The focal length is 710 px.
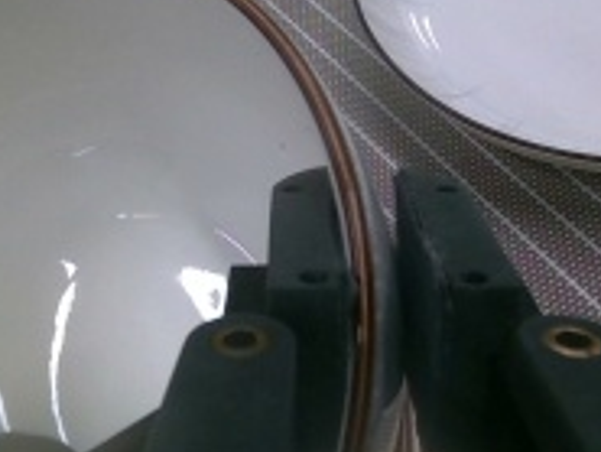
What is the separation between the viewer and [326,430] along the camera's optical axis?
78mm

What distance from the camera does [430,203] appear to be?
9.3 cm

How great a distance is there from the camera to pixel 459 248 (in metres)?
0.08

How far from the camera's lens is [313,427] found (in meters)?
0.08

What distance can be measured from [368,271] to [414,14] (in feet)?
0.61

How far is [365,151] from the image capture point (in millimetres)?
238

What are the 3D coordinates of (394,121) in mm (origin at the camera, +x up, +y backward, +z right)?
(36, -242, 32)

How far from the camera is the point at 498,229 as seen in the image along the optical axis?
0.702 feet

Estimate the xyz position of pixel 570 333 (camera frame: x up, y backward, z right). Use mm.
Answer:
(-10, -70, 27)

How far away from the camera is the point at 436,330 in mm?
78

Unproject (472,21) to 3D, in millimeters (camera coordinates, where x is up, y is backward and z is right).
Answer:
(73, -248, 62)

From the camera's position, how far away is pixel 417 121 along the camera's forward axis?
0.787ft

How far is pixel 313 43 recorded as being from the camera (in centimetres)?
27.0
